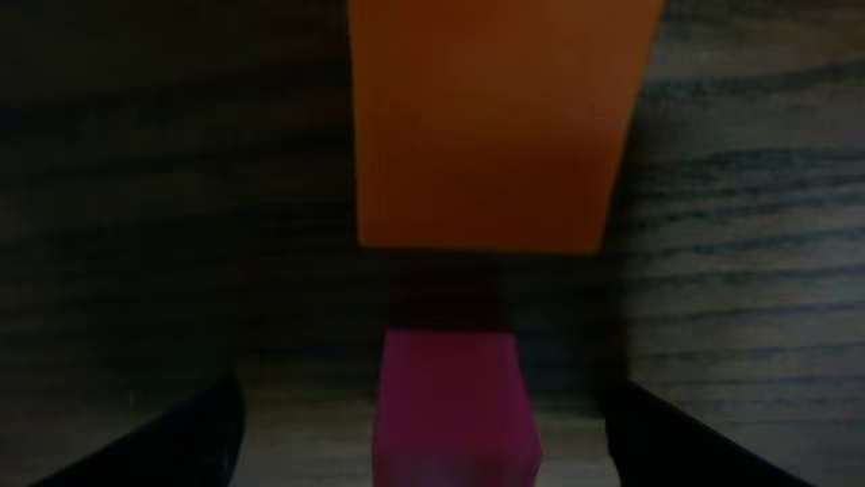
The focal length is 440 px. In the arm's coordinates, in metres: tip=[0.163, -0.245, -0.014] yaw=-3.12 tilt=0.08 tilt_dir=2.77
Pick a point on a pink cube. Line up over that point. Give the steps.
Pink cube: pixel (453, 405)
Where the gripper would land: (424, 404)
Gap right in the picture ≈ 0.004 m
Gap up in the picture ≈ 0.022 m
Picture right, in the arm's axes = (cos(yaw), sin(yaw)) = (cos(-3.12), sin(-3.12)) = (-1.000, -0.022)
Picture up, in the arm's axes = (-sin(yaw), cos(yaw)) = (0.022, -1.000)
Move = gap right × picture right + gap up × picture up = 0.004 × (-1.000, -0.022) + 0.022 × (0.022, -1.000) = (-0.004, -0.022) m
Goal = tip + move = (0.163, -0.245) + (-0.004, -0.022) = (0.159, -0.267) m
Length of the move = √((-0.004)² + (-0.022)²) = 0.022 m
Lined up before moving (within 0.02 m)? 0.022 ≥ 0.02, so no
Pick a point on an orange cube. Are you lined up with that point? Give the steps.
Orange cube: pixel (488, 122)
Where the gripper would land: (424, 404)
Gap right in the picture ≈ 0.006 m
Gap up in the picture ≈ 0.069 m
Picture right, in the arm's axes = (cos(yaw), sin(yaw)) = (cos(-3.12), sin(-3.12)) = (-1.000, -0.022)
Picture up, in the arm's axes = (-sin(yaw), cos(yaw)) = (0.022, -1.000)
Move = gap right × picture right + gap up × picture up = 0.006 × (-1.000, -0.022) + 0.069 × (0.022, -1.000) = (-0.004, -0.069) m
Goal = tip + move = (0.163, -0.245) + (-0.004, -0.069) = (0.159, -0.314) m
Length of the move = √((-0.004)² + (-0.069)²) = 0.069 m
Lined up (within 0.02 m)? 0.069 ≥ 0.02, so no
